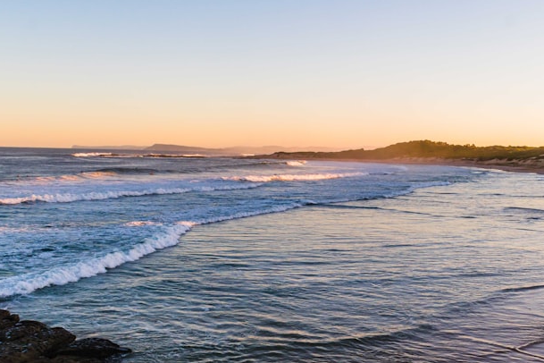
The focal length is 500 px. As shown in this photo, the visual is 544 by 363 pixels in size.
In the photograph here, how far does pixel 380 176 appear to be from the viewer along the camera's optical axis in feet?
227

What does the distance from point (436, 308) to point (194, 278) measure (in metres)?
6.09

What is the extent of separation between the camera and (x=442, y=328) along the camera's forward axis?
9028 mm

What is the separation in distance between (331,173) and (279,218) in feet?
179

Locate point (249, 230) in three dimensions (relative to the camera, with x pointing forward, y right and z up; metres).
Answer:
(21.01, -0.92, -2.06)

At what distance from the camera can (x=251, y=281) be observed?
12.6m

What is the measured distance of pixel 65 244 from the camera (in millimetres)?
16758

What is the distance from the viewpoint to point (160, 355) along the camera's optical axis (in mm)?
7978

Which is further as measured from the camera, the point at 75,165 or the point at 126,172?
the point at 75,165

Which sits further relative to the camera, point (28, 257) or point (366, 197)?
point (366, 197)

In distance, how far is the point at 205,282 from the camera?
12.6 m

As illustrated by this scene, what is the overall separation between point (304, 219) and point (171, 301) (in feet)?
46.4

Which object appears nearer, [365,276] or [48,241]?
[365,276]

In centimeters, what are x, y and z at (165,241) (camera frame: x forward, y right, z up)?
(1789, -374, -216)

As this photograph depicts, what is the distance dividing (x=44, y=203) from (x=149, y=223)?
10.9 metres

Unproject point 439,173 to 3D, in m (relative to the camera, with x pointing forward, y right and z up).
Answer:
(77.86, 26.18, 1.24)

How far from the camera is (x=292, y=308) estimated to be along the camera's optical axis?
10.3 metres

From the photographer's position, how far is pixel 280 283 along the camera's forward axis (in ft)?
40.2

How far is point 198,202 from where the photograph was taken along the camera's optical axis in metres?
32.2

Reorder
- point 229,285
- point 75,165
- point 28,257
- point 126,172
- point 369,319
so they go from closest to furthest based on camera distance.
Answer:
1. point 369,319
2. point 229,285
3. point 28,257
4. point 126,172
5. point 75,165

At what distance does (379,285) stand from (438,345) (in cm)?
373

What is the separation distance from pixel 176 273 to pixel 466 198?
27672mm

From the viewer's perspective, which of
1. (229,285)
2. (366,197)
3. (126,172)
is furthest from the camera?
(126,172)
